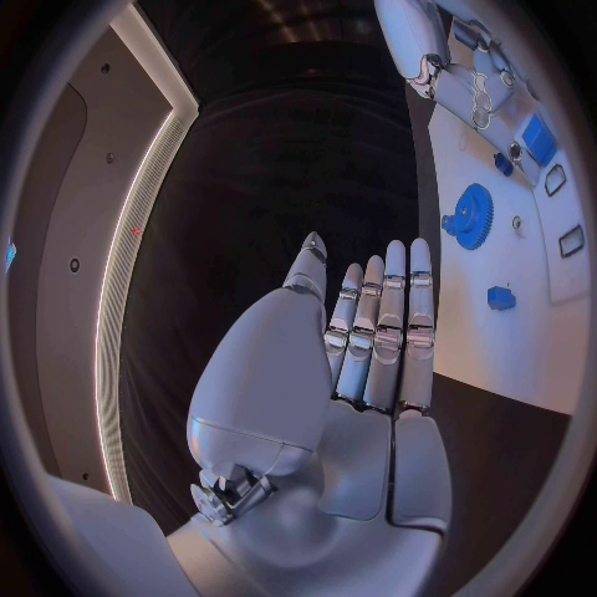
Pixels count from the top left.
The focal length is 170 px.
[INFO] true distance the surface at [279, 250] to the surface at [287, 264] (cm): 5.4
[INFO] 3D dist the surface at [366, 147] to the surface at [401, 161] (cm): 15.9
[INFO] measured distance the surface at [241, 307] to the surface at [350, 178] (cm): 57.6
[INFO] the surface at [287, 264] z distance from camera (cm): 58.3
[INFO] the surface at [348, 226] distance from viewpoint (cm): 56.4
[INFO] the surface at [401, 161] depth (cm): 55.4
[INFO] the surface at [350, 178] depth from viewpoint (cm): 58.5
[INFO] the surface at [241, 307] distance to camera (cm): 59.0
